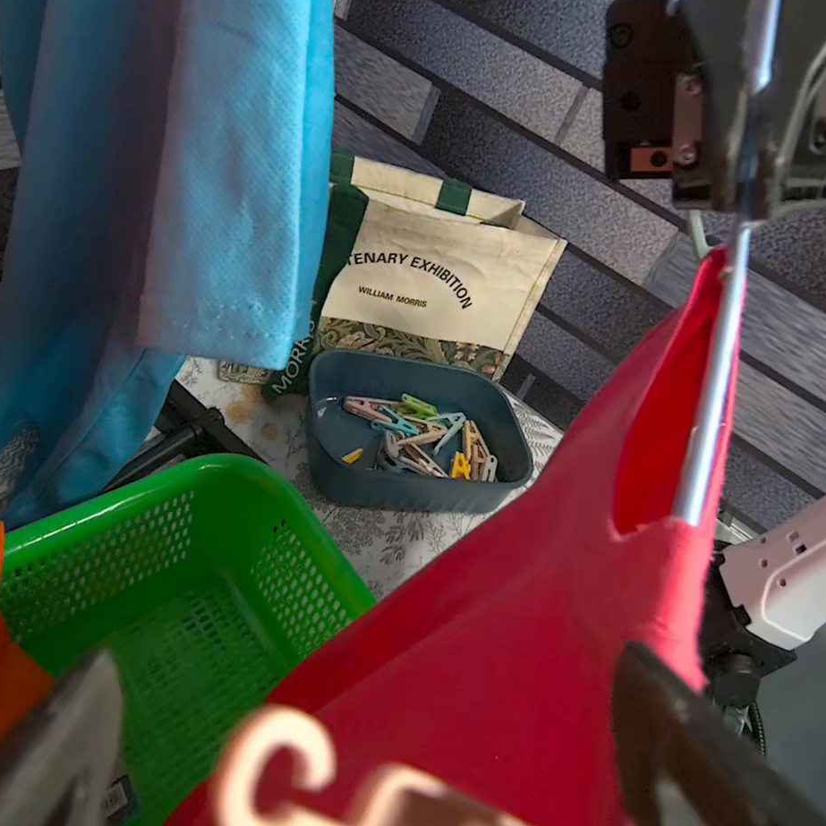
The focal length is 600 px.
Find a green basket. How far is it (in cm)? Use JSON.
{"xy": [176, 586], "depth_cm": 48.2}
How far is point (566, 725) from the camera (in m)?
0.113
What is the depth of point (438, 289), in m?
0.651
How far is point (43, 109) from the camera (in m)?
0.323
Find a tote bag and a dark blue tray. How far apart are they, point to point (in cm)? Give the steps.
Tote bag: at (430, 279), depth ≈ 64.2 cm
Dark blue tray: at (327, 372), depth ≈ 66.2 cm
Gap in the image plane ≈ 14.5 cm
Depth gap = 66.2 - 64.2 = 2.0 cm
Straight-line distance = √(gap in the image plane² + depth gap²) = √(14.5² + 2.0²) = 14.6 cm
